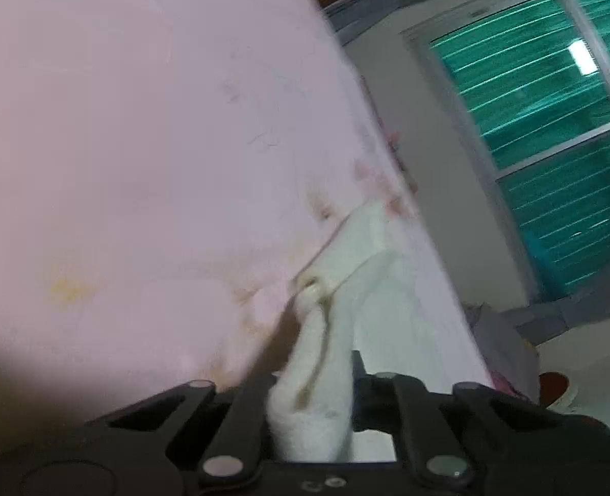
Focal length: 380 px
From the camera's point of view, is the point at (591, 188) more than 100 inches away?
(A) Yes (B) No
B
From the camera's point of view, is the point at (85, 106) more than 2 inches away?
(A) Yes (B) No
A
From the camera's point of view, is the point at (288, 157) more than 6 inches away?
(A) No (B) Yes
B
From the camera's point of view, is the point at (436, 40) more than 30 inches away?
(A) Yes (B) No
A
